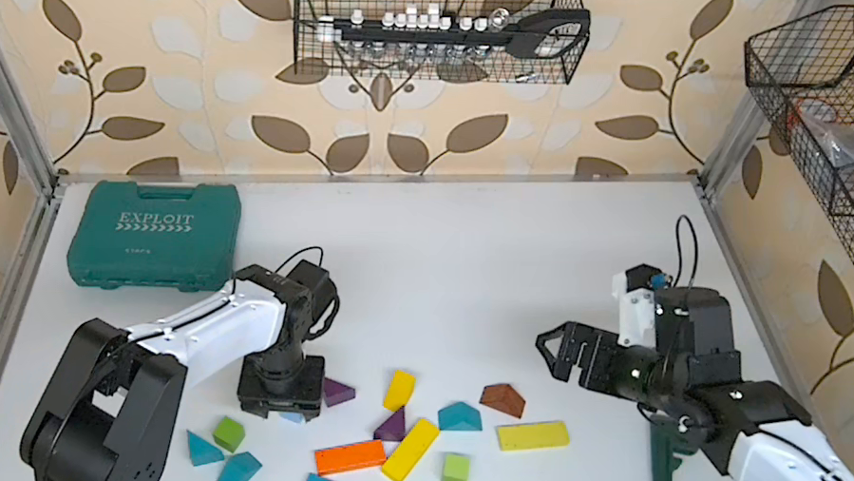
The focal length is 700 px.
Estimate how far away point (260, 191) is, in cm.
122.0
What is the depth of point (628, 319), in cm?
75.5
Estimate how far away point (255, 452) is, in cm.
91.8
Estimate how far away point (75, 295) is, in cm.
107.9
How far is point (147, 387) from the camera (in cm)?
50.7
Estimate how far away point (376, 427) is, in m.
0.915
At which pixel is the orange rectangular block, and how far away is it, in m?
(345, 456), 0.908 m
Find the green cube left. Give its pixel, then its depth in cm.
(229, 434), 92.5 cm
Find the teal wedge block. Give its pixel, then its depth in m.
(238, 471), 0.879 m
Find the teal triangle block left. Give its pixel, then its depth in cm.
(201, 453), 89.6 cm
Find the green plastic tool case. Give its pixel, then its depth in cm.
(123, 234), 109.9 cm
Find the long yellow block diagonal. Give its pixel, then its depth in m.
(403, 459), 0.902 m
